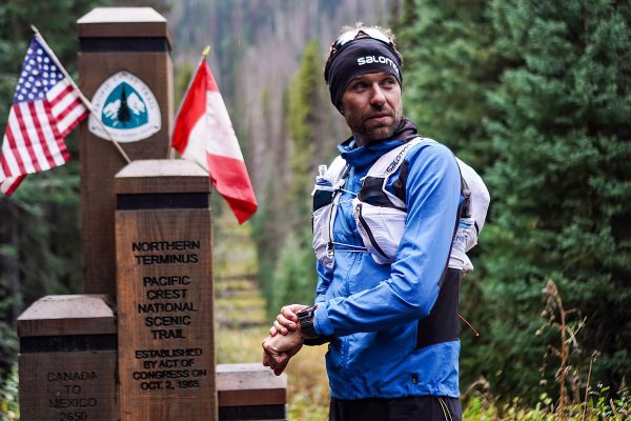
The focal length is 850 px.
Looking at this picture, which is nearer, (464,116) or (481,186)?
(481,186)

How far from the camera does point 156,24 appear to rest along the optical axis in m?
5.97

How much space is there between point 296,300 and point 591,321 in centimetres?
3999

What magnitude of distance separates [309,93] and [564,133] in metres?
62.1

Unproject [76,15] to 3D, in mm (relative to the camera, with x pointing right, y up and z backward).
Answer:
(-5360, 4370, -19031)

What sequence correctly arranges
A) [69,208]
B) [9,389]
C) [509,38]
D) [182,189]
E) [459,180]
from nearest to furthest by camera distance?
[459,180] < [182,189] < [9,389] < [509,38] < [69,208]

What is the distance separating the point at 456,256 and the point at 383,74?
77cm

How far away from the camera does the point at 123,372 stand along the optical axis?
4941mm

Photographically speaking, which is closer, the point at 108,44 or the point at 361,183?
the point at 361,183

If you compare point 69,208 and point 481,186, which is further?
point 69,208

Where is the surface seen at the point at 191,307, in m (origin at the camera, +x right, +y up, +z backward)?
(-0.72, -0.57, -4.95)

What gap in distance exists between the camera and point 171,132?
20.7 ft

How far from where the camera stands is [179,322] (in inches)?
194

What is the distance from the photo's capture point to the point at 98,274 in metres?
5.88

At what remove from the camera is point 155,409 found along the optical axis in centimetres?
495

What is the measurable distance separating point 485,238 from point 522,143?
2503 millimetres

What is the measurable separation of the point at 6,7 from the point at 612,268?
1244 centimetres

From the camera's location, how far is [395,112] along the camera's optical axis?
130 inches

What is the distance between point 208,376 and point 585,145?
22.2ft

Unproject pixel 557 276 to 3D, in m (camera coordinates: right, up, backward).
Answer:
(2.82, -0.76, -9.88)

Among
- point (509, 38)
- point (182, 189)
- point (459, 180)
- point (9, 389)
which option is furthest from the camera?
point (509, 38)

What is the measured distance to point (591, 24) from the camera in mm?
10477

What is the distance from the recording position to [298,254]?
61.6 m
